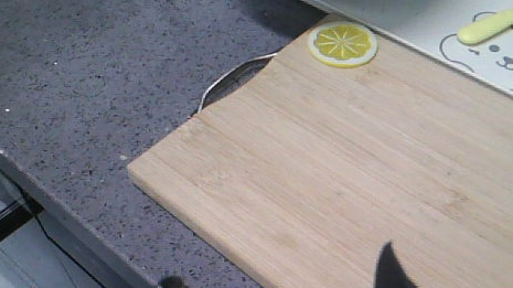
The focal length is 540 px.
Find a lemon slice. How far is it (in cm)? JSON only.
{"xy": [344, 44], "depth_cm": 45.3}
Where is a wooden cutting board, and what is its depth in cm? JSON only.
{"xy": [320, 164], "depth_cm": 37.5}
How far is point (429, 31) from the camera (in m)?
0.494
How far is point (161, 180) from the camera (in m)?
0.365
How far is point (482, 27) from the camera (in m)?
0.486
